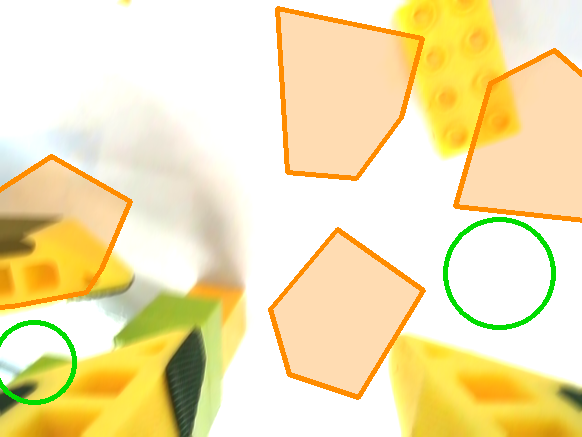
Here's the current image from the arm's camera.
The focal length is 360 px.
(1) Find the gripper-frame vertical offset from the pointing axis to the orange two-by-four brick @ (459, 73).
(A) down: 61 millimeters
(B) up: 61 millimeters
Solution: (B)
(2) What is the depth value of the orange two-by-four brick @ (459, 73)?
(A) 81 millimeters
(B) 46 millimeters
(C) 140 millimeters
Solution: (C)
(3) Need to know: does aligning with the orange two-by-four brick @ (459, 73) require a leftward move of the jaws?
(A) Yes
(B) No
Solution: (B)
